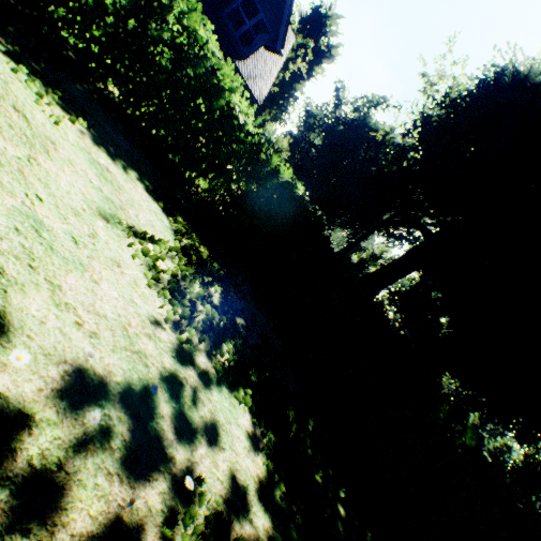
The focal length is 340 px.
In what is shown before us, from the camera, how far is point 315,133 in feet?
197

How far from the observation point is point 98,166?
4.15 m

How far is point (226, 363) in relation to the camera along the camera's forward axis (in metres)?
4.30

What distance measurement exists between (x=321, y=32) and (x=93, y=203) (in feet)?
177

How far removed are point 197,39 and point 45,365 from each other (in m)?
5.96

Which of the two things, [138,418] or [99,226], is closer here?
[138,418]

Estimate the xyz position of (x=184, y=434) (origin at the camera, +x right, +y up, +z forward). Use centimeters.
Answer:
(-69, -128, 277)

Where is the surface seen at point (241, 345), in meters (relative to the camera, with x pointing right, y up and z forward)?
(-0.46, -1.10, 5.20)

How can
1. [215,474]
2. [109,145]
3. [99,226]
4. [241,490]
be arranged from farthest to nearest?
1. [109,145]
2. [99,226]
3. [241,490]
4. [215,474]

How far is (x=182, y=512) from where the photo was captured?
2304 millimetres

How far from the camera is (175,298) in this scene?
4022mm

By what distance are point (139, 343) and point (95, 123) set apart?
12.4 feet

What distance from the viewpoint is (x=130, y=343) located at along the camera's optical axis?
2.76 meters

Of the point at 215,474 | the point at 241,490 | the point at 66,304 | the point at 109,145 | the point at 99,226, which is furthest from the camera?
the point at 109,145

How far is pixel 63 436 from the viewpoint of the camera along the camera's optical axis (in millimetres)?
1826

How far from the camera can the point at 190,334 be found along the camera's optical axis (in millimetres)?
3699

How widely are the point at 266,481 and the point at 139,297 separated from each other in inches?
86.5

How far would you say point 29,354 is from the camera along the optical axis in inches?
71.9

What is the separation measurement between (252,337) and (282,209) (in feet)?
12.1

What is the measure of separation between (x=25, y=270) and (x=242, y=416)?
2685 mm

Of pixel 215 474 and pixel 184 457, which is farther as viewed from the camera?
pixel 215 474

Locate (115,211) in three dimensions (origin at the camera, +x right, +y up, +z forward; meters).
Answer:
(-1.84, 0.70, 3.87)

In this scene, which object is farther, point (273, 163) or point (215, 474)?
point (273, 163)
